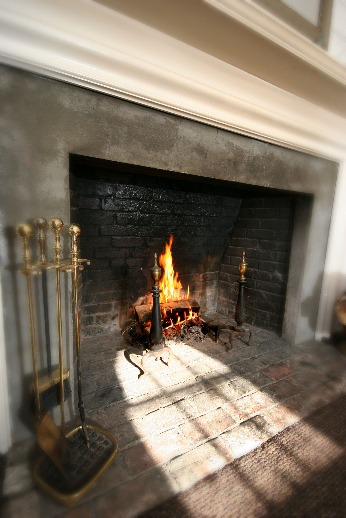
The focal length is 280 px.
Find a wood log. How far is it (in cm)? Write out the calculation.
Position in the image: (169, 309)
Edge pixels: (135, 314), (200, 304)
Span in the image = √((200 - 135)² + (314 - 304)²) = 66 px
True span ≈ 32.7 cm
Depth = focal length × true span / span in the image = 280 × 32.7 / 66 = 138.7 cm
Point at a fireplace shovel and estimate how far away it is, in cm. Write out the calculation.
Position in the image: (42, 420)
Edge pixels: (19, 225), (67, 480)
Span in the image = √((67 - 19)² + (480 - 225)²) = 259 px
True span ≈ 63.2 cm
Depth = focal length × true span / span in the image = 280 × 63.2 / 259 = 68.3 cm
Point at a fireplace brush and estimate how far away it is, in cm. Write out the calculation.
Position in the image: (50, 377)
Edge pixels: (39, 217), (53, 407)
Span in the image = √((53 - 39)² + (407 - 217)²) = 191 px
True span ≈ 52.2 cm
Depth = focal length × true span / span in the image = 280 × 52.2 / 191 = 76.5 cm
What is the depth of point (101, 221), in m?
1.259
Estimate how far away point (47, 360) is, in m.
0.792
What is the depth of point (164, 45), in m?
0.768
